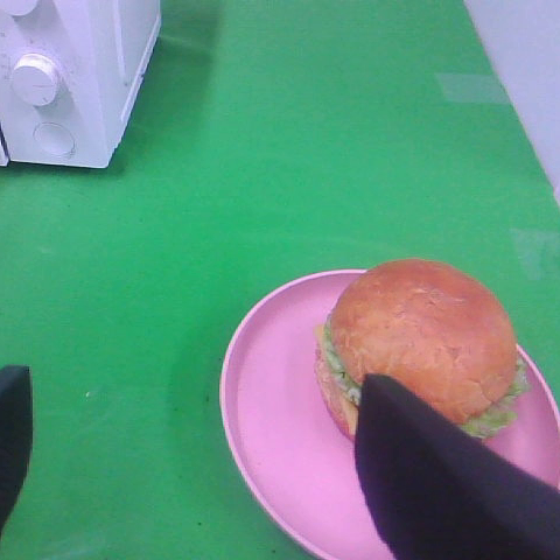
distance, fingertips to the round pink plate located at <277, 433>: 26.2 centimeters.
hand lateral shift for the golden-bunned burger located at <422, 338>: Right: 11.4 centimeters.
the golden-bunned burger located at <422, 338> distance from lens: 30.4 centimeters.
